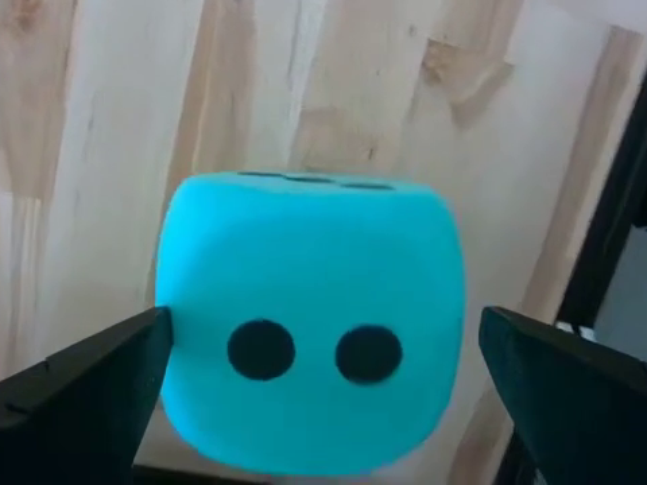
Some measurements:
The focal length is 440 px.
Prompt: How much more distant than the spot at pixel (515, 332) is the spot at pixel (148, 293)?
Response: 8.2 cm

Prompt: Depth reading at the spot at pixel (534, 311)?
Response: 20.8 cm

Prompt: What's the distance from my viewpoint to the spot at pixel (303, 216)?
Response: 9.9 cm

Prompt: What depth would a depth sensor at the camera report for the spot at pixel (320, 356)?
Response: 10.4 cm

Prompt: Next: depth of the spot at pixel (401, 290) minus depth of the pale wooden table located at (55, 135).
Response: -5.6 cm

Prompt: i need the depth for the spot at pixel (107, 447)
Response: 7.4 cm

